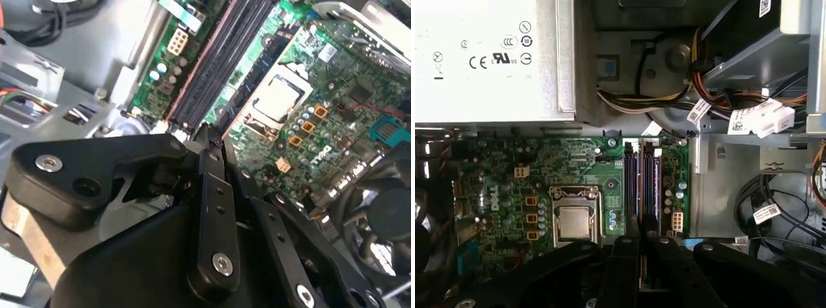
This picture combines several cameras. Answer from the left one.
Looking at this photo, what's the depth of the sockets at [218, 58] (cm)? 22.1
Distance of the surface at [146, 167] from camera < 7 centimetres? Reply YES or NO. NO
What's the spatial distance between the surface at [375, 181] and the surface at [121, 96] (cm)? 24.7
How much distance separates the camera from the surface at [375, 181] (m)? 0.219
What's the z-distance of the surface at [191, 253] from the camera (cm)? 6.7
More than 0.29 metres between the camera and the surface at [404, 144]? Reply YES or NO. NO
